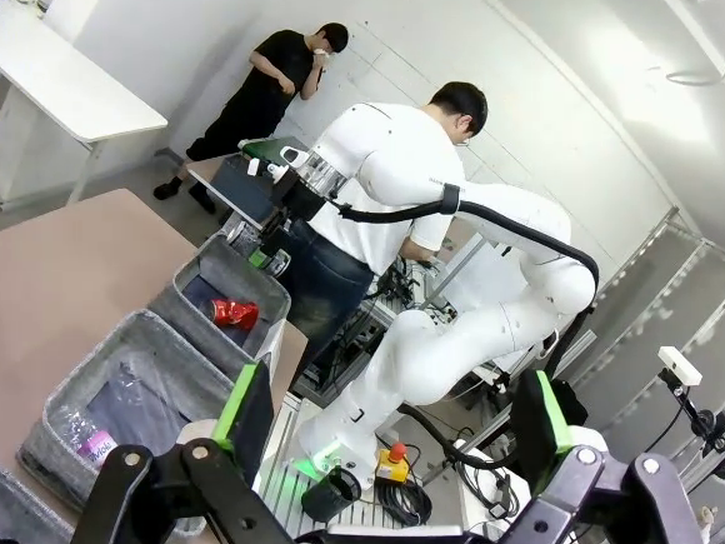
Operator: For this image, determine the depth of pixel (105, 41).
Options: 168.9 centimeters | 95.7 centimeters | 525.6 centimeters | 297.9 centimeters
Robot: 168.9 centimeters
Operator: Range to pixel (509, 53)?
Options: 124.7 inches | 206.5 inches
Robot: 124.7 inches
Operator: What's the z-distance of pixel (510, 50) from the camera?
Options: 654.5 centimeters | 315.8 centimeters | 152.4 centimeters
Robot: 315.8 centimeters
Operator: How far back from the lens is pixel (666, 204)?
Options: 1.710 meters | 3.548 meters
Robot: 3.548 meters
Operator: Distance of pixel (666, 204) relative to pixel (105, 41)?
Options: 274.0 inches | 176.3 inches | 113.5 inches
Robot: 176.3 inches
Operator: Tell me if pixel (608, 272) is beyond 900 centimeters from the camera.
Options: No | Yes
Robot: No
